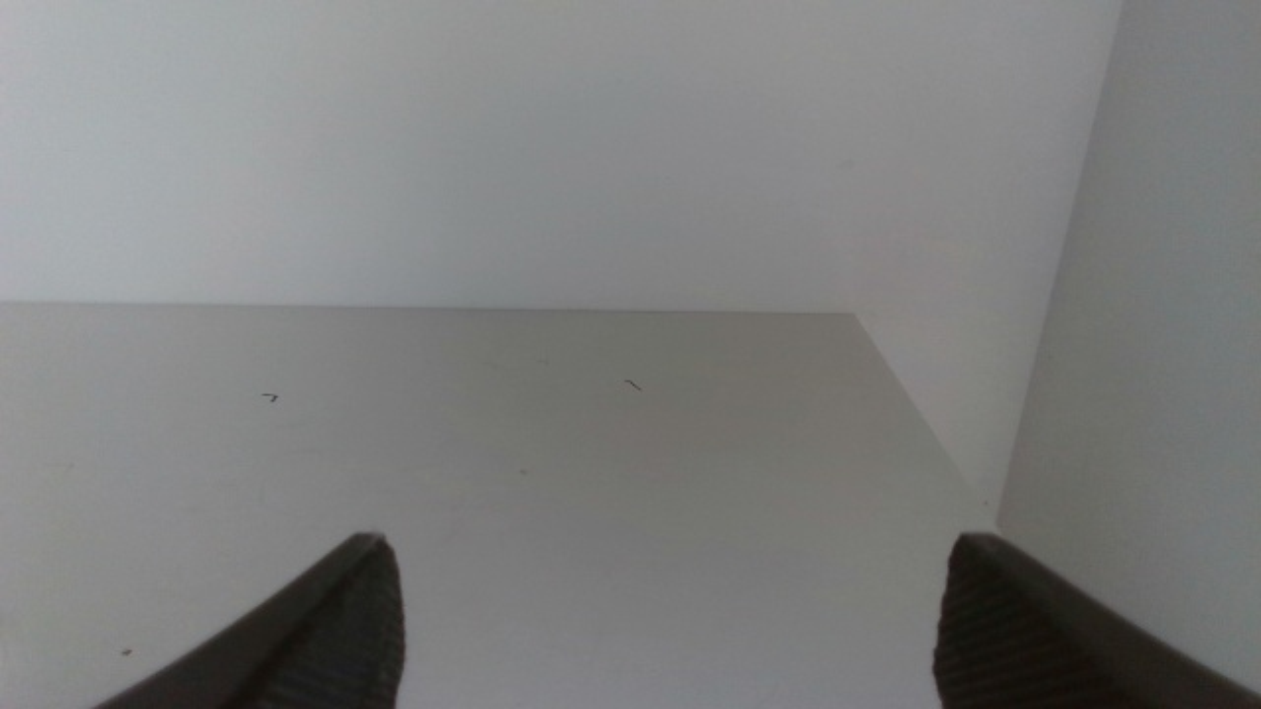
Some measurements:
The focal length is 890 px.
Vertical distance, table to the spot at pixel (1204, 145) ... 159 millimeters.
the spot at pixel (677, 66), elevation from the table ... 181 millimeters.
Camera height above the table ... 256 millimeters.
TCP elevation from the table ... 177 millimeters.
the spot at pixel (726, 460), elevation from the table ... 0 millimeters.
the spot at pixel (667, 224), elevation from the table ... 74 millimeters.
